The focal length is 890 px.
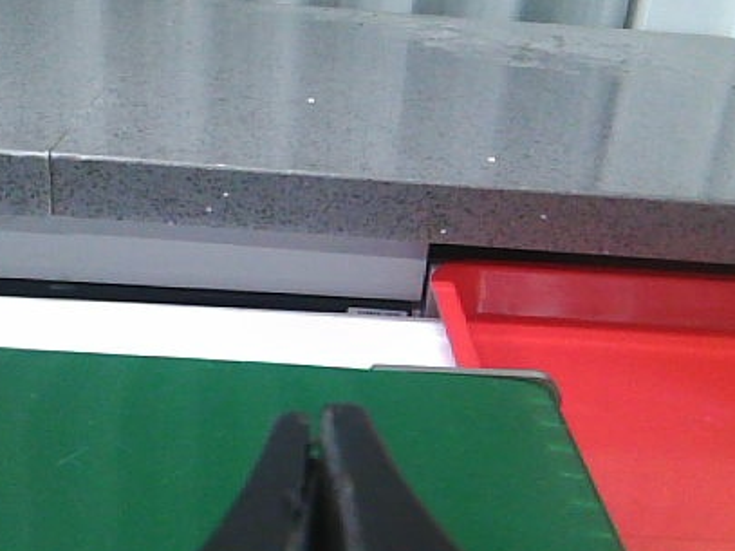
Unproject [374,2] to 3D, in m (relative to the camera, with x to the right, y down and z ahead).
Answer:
(0.008, -0.311, 1.006)

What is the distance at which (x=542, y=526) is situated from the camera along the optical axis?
0.298 metres

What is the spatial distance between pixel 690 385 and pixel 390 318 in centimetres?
17.6

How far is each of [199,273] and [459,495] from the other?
0.924 ft

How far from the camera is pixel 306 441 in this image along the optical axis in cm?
10.3

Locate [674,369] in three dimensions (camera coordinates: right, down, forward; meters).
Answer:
(0.180, 0.055, 0.543)

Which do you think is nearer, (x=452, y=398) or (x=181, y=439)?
(x=181, y=439)

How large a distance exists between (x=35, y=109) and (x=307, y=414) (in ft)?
1.076

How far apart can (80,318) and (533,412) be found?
0.286 metres

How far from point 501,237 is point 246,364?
21.9 centimetres

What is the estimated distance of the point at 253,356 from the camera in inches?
19.70

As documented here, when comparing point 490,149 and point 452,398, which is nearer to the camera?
point 452,398

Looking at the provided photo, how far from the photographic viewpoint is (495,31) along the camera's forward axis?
969 millimetres

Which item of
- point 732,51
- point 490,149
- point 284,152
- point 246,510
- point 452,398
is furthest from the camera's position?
point 732,51

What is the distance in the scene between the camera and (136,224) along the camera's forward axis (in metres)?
0.516

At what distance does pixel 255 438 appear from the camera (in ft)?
1.047

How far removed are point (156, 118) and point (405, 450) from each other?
326mm

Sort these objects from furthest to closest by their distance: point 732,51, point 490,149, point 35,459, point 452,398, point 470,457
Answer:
point 732,51, point 490,149, point 452,398, point 470,457, point 35,459

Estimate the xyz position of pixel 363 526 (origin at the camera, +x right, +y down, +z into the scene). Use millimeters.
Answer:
(0, 24, 85)

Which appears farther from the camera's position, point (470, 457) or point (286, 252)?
point (286, 252)

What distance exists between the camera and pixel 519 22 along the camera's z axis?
1.021 metres

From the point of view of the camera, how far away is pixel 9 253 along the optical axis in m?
0.526

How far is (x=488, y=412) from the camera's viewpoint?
352 mm
